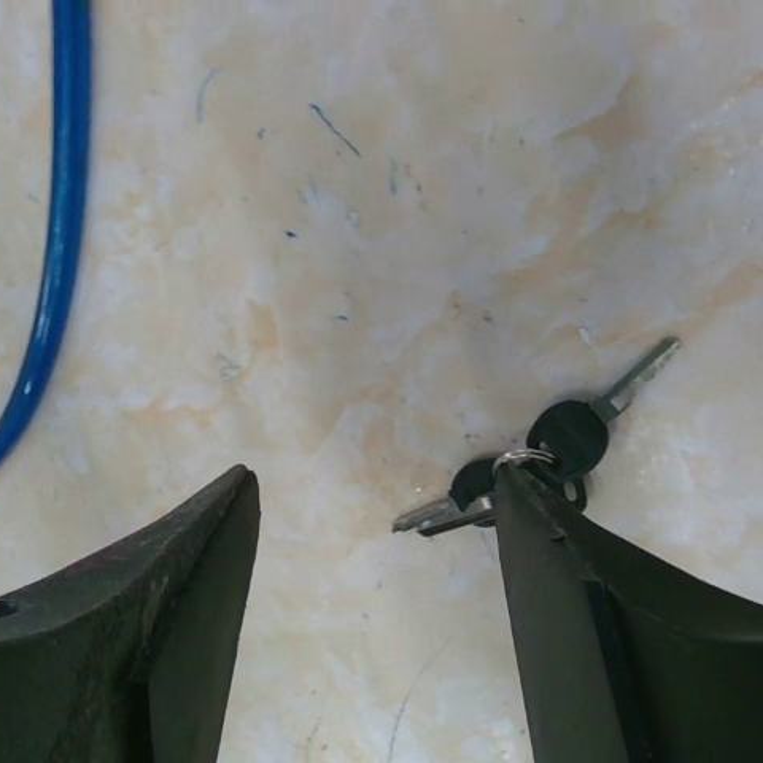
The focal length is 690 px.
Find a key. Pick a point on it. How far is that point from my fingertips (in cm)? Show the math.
Where the fingertips would meet: pixel (379, 481), depth ≈ 14.9 cm
Key: pixel (568, 433), depth ≈ 20.7 cm
Ahead = object depth - fingertip depth = 20.7 - 14.9 = 5.8 cm
Right of the fingertips ≈ 5.5 cm
Down from the fingertips ≈ -0.6 cm
Straight-line distance = √(ahead² + right² + down²) = √(5.8² + 5.5² + (-0.6)²) = 8.0 cm
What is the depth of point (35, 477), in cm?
34.4
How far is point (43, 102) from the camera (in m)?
0.275
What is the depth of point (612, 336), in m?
0.202
